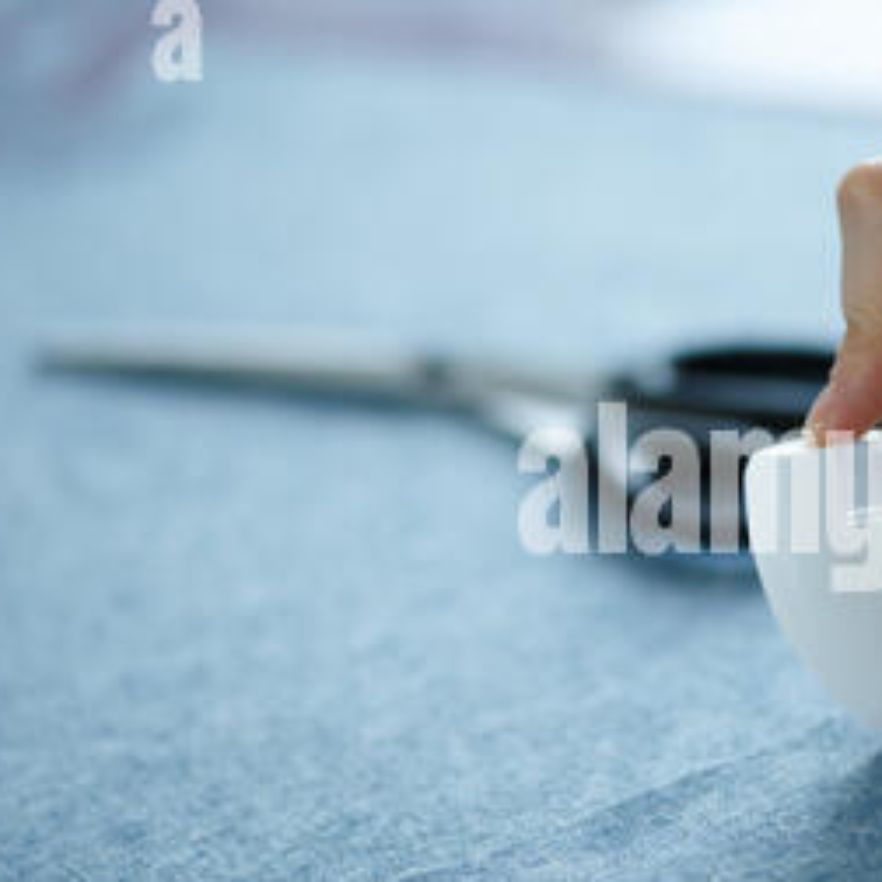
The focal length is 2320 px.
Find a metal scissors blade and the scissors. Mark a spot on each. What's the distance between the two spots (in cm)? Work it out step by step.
Metal scissors blade: pixel (334, 372), depth ~ 61.5 cm
Scissors: pixel (495, 393), depth ~ 60.2 cm
Gap across the image ~ 4.4 cm
Depth gap = 61.5 - 60.2 = 1.3 cm
Straight-line distance = sqrt(gap across the image**2 + depth gap**2) = sqrt(4.4**2 + 1.3**2) = 4.6 cm
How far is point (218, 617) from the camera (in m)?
0.515
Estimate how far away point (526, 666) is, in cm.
49.4
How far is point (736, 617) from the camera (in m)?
0.508
